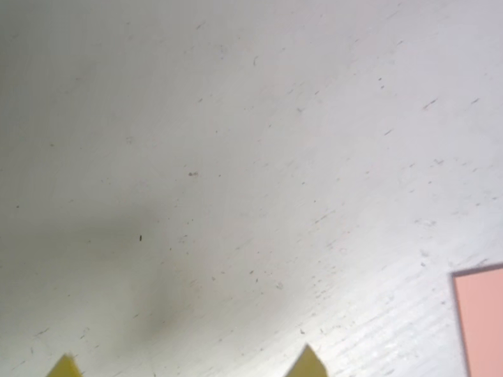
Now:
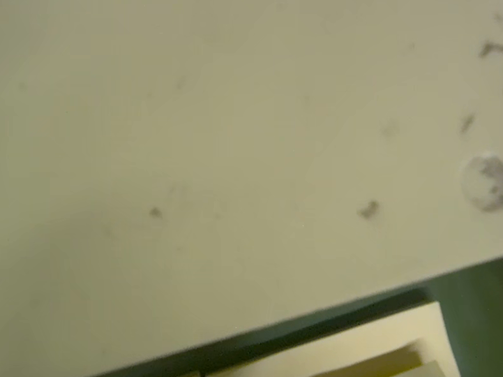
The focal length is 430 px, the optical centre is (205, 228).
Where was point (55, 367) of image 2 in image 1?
out of view
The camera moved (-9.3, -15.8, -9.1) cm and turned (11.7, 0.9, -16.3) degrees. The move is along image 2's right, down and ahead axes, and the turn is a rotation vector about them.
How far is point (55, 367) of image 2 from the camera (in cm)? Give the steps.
Match in image 1: out of view, so can't triangulate
Depth ≈ 7.4 cm
